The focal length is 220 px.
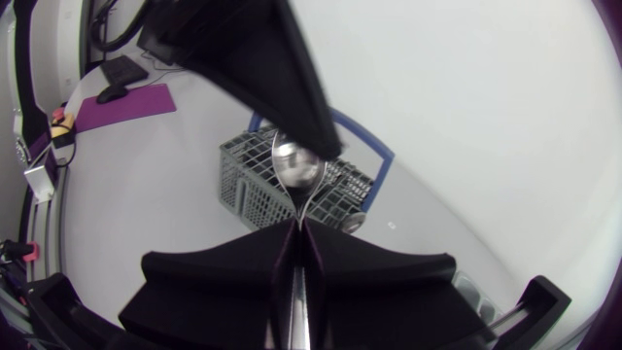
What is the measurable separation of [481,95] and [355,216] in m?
0.540

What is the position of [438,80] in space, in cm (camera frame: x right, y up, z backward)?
(40.4, 24.7, -53.0)

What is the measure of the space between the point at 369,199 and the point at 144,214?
0.359m

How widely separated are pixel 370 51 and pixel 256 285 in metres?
0.799

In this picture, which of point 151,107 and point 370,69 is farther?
point 370,69

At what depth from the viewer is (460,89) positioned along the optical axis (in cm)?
48.8

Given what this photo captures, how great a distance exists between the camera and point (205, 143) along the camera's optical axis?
493 millimetres

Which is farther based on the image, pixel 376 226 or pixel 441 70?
pixel 441 70

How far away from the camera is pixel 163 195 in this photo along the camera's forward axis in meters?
0.343

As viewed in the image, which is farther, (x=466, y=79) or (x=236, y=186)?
(x=466, y=79)

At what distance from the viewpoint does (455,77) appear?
19.26 inches

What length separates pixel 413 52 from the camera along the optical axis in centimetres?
56.4

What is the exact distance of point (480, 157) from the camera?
484 millimetres

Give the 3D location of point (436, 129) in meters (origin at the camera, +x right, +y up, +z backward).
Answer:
(0.408, 0.103, -0.576)

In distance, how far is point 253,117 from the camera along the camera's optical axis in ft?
1.115

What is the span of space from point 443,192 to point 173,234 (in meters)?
0.718

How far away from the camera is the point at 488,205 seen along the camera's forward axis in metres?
0.480
